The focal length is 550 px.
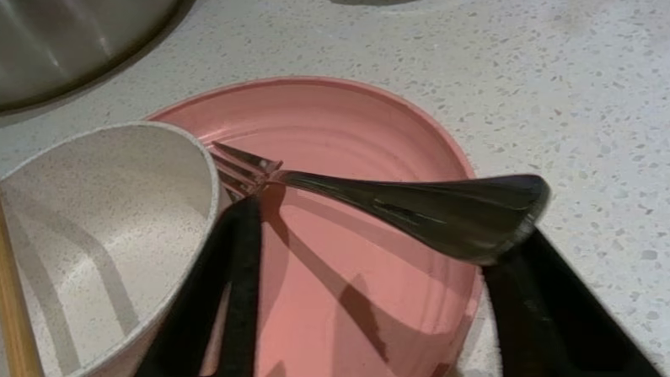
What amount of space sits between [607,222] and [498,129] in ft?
0.231

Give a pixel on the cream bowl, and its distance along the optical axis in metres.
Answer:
(73, 254), 0.248 metres

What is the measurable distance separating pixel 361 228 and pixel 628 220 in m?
0.104

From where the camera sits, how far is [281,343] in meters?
0.206

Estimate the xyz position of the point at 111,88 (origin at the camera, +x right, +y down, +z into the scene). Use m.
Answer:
(-0.157, -0.070, 0.389)

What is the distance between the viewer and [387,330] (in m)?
0.198

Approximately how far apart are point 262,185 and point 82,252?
0.292 ft

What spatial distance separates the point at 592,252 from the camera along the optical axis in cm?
20.6

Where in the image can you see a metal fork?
(410,208)

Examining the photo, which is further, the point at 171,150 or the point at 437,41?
the point at 437,41

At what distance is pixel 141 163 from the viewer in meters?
0.241

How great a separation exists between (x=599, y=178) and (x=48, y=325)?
241mm

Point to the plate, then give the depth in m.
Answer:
[368,338], 0.197 m

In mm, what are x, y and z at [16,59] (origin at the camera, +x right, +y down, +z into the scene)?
(-205, -82, 354)

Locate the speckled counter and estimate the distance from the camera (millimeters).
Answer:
(628, 84), 264 millimeters

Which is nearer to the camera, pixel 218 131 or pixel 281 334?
pixel 281 334

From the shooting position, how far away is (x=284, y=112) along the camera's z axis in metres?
0.289

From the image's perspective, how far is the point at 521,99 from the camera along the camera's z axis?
27.5 centimetres

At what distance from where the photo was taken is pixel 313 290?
0.714 ft

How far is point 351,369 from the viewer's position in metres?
0.191
